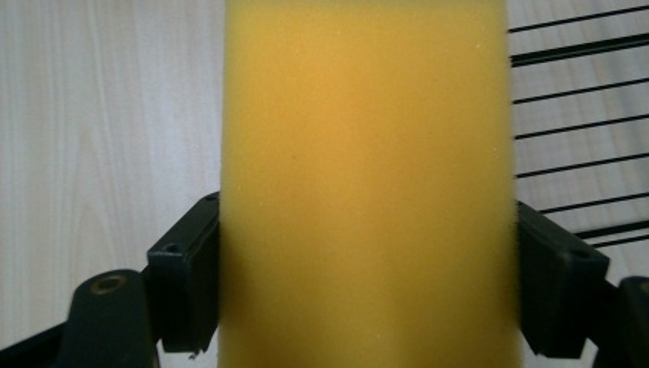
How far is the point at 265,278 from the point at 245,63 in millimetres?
44

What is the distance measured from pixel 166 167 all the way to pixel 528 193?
0.674ft

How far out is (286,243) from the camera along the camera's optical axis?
6.4 centimetres

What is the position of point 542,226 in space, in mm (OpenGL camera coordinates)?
(47, -9, -70)

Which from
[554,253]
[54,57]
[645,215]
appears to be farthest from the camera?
[54,57]

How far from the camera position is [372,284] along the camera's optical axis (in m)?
0.06

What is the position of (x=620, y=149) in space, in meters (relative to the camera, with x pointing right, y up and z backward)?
(0.168, 0.019, -0.187)

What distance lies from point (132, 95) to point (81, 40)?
5.1 cm

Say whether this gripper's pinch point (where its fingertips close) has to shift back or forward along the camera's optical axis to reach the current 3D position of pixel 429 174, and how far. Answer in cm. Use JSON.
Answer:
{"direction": "back", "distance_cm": 4.8}

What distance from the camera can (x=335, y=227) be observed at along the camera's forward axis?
0.06 meters

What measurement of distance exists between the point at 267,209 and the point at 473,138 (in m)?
0.04

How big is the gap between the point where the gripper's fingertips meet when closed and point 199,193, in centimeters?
11.0

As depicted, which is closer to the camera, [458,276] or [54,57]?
[458,276]

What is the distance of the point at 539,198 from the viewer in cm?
18.3

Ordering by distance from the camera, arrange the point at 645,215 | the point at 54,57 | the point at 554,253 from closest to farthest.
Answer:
the point at 554,253, the point at 645,215, the point at 54,57

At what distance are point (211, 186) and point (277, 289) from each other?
0.14 m

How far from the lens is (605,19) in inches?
7.84

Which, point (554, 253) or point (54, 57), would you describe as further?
point (54, 57)

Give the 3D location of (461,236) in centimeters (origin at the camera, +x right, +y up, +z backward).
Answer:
(2.7, -1.0, -6.4)

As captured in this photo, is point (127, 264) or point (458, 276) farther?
point (127, 264)

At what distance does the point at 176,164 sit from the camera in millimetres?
192

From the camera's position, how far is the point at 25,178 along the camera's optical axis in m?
0.19

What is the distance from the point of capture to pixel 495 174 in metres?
0.07

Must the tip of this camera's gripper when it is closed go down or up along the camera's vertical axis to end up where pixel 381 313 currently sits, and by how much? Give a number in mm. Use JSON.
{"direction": "down", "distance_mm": 18}

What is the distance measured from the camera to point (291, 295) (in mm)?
63

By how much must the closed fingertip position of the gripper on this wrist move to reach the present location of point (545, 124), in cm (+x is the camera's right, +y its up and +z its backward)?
(11.8, 4.0, -7.7)

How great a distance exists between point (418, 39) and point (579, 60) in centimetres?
19.0
